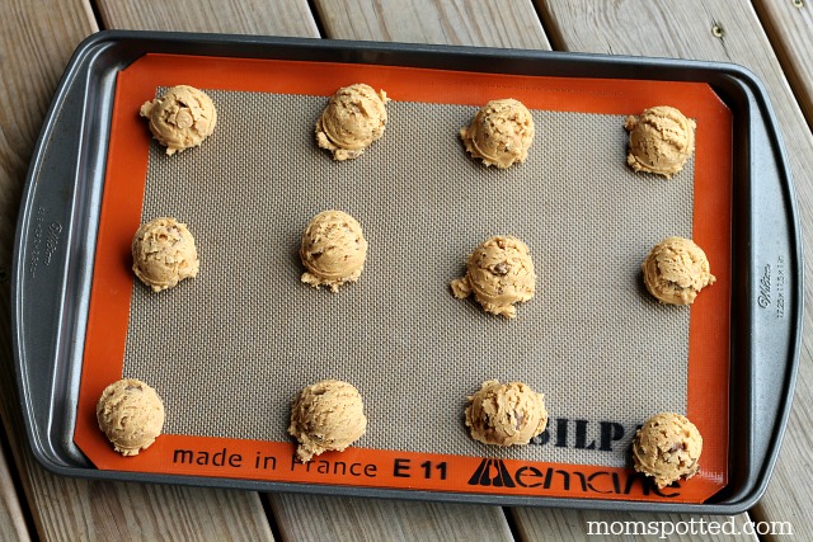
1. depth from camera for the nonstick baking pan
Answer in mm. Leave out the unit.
598
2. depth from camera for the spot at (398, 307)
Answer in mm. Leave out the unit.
616
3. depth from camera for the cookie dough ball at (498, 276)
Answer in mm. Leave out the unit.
600
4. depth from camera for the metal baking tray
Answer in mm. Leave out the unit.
620
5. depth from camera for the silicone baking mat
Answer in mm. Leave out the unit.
618
